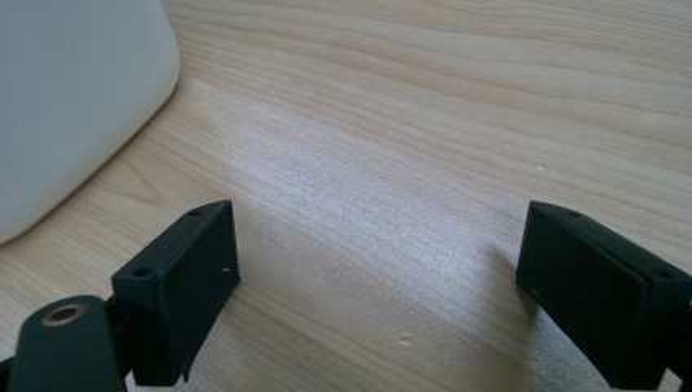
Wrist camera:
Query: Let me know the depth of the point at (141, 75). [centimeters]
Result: About 11.6 cm
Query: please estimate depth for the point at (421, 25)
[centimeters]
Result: About 15.7 cm
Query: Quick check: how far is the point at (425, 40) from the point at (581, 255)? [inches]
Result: About 4.6 in
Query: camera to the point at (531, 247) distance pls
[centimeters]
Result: About 8.4 cm
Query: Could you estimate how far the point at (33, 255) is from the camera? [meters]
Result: About 0.114 m
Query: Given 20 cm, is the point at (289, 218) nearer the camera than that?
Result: Yes
